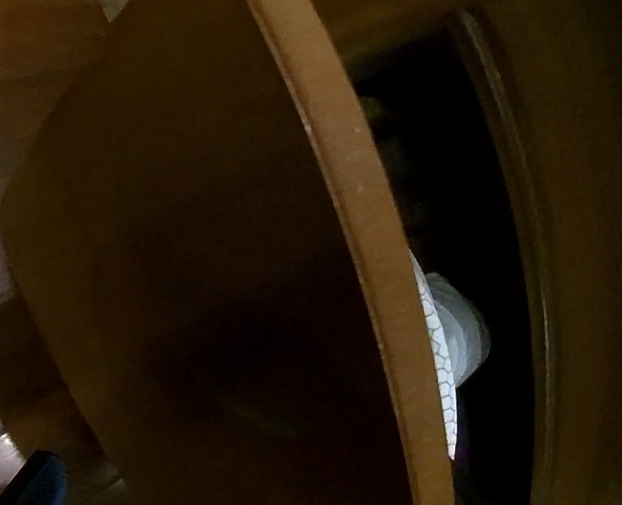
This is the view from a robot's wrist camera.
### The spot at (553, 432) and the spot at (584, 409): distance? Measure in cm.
approx. 5.3 cm

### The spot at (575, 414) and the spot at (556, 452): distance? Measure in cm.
approx. 5.3 cm

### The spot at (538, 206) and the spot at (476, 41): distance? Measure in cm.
approx. 11.3 cm

